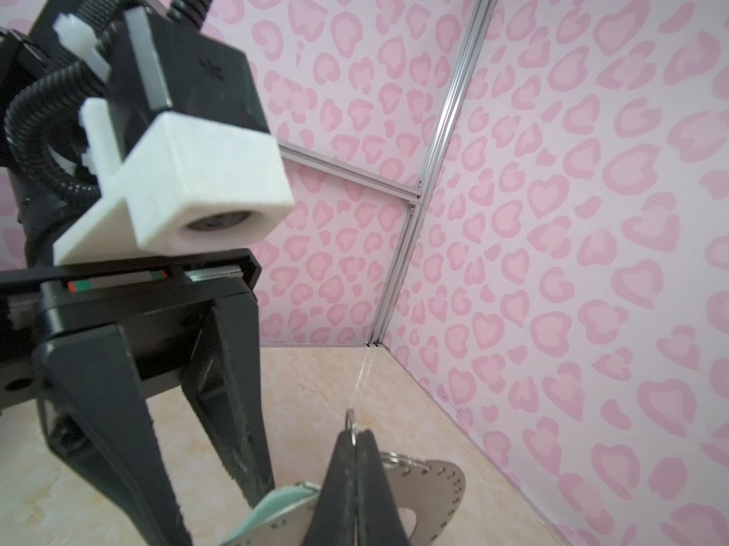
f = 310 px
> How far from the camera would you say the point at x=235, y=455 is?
124mm
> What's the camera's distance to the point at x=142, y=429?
93mm
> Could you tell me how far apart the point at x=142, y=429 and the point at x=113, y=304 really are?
40mm
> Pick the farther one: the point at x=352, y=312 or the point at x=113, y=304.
The point at x=352, y=312
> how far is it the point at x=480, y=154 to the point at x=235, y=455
735mm
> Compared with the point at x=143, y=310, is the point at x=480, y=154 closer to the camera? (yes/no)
No
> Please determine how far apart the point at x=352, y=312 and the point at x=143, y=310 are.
760mm
